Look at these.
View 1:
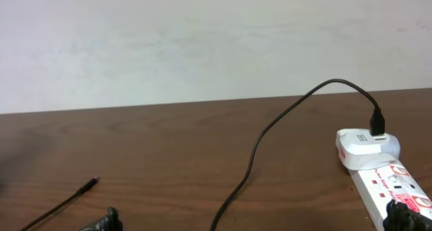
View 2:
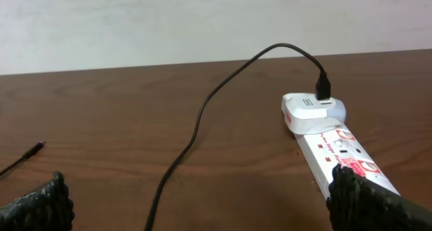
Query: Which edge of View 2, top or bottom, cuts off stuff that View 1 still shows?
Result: top
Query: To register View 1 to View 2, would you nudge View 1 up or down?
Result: up
